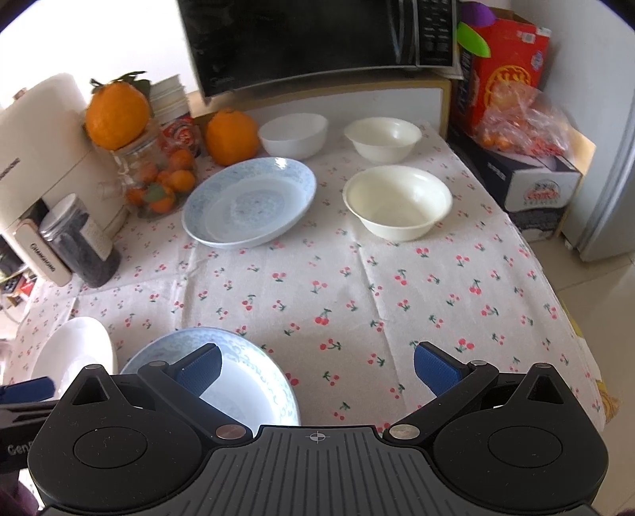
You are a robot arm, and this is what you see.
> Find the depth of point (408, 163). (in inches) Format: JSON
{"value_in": 15.8}
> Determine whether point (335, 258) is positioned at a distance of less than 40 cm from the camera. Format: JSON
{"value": true}
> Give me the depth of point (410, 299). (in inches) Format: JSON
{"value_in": 10.1}
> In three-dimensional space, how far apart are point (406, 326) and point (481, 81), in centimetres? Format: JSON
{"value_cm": 62.0}
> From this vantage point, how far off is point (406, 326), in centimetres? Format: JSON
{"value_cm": 24.1}
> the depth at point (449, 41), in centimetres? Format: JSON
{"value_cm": 34.7}
